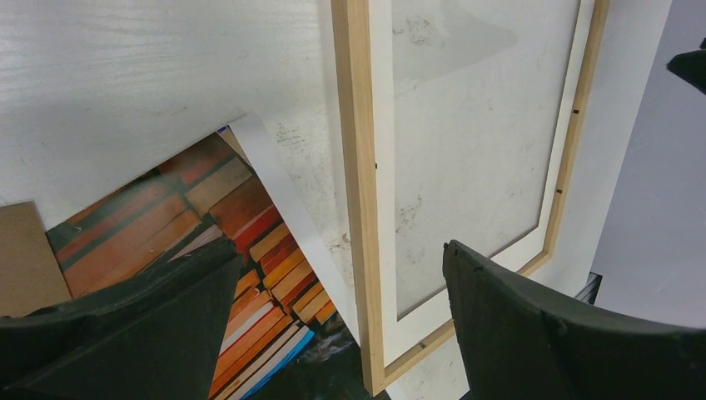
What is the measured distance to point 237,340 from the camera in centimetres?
24.5

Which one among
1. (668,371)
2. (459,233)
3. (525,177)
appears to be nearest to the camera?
(668,371)

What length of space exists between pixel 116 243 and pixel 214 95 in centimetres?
8.9

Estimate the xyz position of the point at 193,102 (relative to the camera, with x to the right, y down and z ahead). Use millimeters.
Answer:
(-78, -51, 178)

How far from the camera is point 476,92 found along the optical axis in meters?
0.309

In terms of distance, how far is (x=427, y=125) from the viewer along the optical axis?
28.6cm

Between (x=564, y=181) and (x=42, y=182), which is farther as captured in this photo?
(x=564, y=181)

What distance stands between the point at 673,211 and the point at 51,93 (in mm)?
828

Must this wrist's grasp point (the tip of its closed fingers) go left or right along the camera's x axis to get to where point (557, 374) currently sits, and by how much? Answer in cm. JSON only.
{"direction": "right", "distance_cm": 4.3}

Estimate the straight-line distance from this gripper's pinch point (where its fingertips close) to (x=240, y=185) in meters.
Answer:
0.087

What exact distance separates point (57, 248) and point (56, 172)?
36 millimetres

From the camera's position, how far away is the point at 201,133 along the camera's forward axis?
185 mm

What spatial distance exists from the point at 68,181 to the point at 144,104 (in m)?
0.047

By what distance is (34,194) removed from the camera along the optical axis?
152 millimetres

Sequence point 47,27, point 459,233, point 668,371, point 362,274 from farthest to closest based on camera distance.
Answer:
point 459,233, point 362,274, point 47,27, point 668,371

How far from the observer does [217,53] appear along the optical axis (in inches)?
6.97

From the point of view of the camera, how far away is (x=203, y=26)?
169mm

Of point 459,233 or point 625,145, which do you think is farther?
point 625,145

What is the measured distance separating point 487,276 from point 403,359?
0.305m

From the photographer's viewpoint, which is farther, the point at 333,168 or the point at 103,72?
the point at 333,168

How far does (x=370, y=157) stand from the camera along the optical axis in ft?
0.806

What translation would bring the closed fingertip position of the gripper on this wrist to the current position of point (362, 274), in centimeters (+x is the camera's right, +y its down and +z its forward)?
(1.4, 3.8, 13.4)

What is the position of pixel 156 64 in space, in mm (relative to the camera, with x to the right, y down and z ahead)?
(-89, -64, 163)

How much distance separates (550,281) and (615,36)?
1.203 feet

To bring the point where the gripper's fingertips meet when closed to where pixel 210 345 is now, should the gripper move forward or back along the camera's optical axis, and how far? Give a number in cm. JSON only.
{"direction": "back", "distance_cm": 3.0}

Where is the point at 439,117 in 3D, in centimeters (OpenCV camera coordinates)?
(7.1, -7.0, 29.0)

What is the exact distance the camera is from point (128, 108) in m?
0.162
